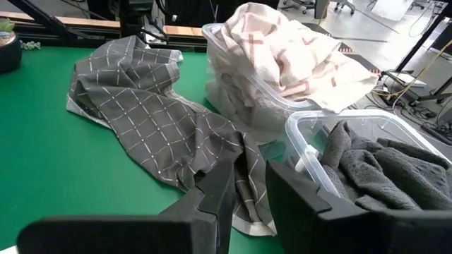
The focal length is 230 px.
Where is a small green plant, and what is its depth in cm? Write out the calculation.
Position in the image: (8, 42)
Endpoints: (11, 21), (11, 70)
Span in pixels = 70 - 21 = 49 px
Actual span ≈ 9.0 cm
Depth = focal length × actual span / span in pixels = 230 × 9.0 / 49 = 42.2 cm
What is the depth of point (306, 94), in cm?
32.5
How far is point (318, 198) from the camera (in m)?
0.067
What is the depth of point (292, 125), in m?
0.263
